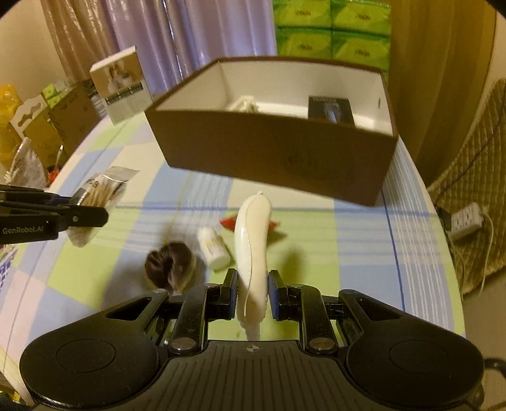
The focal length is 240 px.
1. If someone looks at a mirrored copy of this photo, which side, left or right, should they search for the dark scrunchie?
A: right
B: left
A
2. Rotate the picture 90 degrees anticlockwise: which edge, bottom or top, is the dark scrunchie now closer to?
A: top
B: bottom
B
